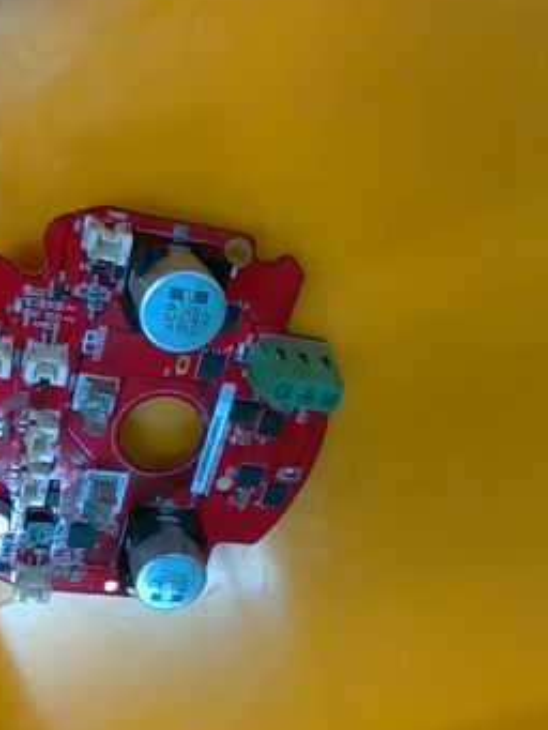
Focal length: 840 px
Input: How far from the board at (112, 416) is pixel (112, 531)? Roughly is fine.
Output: about 3 centimeters
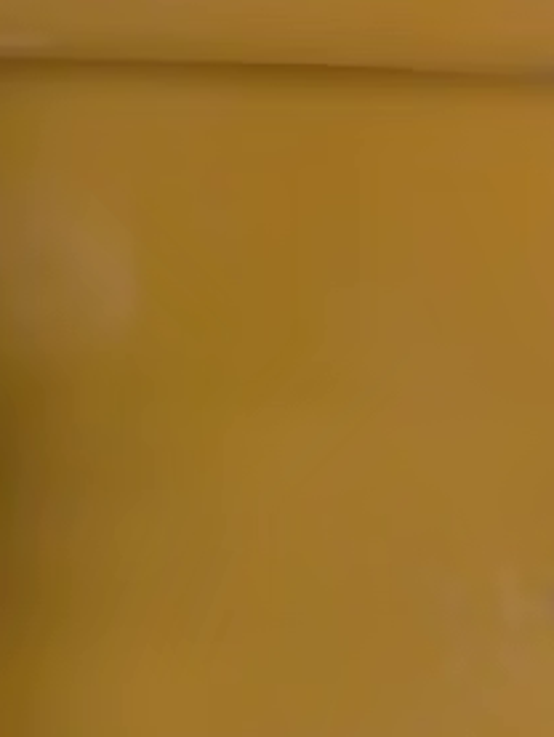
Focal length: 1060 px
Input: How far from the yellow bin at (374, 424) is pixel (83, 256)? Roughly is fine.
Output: about 7 centimeters
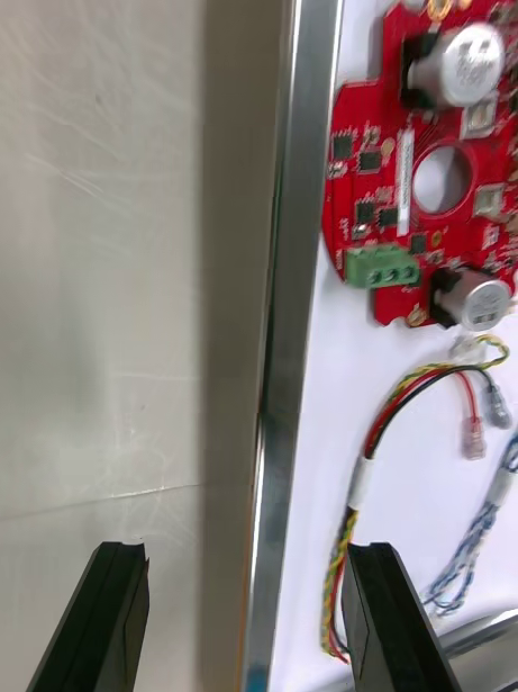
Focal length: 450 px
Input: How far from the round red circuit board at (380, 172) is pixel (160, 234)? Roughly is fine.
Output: about 6 centimeters
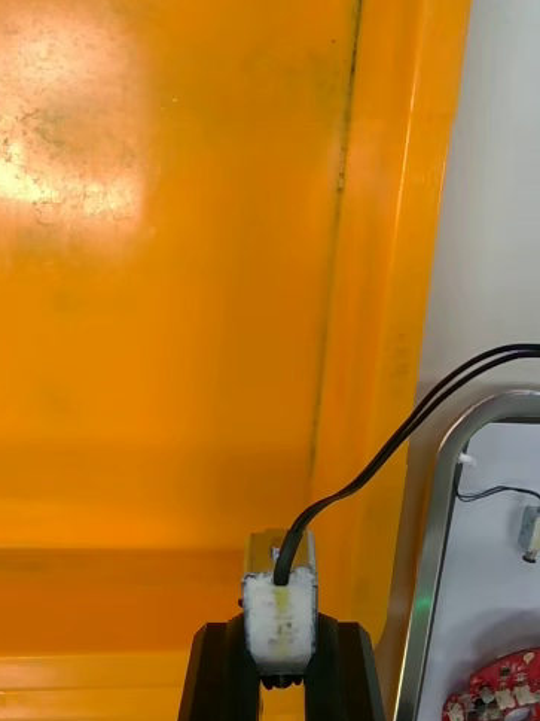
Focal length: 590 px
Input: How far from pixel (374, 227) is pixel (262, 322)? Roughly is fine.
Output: about 7 centimeters
